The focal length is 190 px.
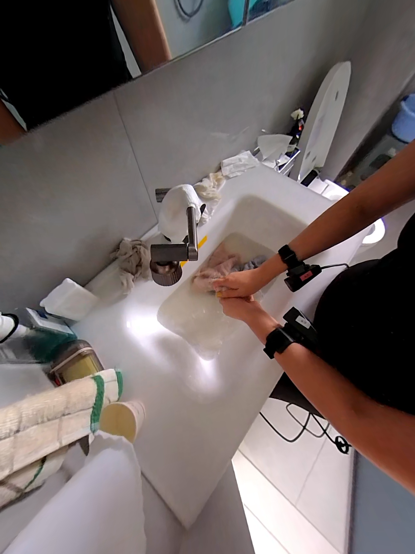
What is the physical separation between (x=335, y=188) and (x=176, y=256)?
4.175 ft

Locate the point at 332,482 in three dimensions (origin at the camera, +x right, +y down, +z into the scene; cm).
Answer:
(59.5, 97.6, 91.7)

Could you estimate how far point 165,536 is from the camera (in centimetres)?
28.3

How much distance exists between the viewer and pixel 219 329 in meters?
0.54

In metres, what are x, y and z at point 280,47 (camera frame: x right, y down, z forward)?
(0.232, -0.725, 0.609)

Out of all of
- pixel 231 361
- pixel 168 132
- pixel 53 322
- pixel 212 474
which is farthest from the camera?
pixel 168 132

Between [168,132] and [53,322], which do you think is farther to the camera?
[168,132]

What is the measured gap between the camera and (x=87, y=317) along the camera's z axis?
0.44 metres

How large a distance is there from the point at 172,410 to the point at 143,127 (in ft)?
2.70

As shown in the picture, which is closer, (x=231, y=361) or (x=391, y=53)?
(x=231, y=361)

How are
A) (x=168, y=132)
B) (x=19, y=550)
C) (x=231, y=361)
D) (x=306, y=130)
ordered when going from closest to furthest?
1. (x=19, y=550)
2. (x=231, y=361)
3. (x=168, y=132)
4. (x=306, y=130)

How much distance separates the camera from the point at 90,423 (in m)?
0.24

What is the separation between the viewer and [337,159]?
45.25 inches

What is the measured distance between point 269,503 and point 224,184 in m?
1.43

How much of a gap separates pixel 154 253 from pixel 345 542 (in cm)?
144.7

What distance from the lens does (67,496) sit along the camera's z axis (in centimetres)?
16.8

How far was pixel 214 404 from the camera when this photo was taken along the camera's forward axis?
15.43 inches

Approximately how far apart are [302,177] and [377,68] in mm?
485

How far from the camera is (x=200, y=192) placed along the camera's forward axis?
1.871 feet

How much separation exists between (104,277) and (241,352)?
0.38 m

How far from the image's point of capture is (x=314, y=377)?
0.922 ft

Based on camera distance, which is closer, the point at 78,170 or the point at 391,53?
the point at 78,170

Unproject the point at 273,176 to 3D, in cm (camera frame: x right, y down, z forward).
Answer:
(21.7, -33.0, 63.1)
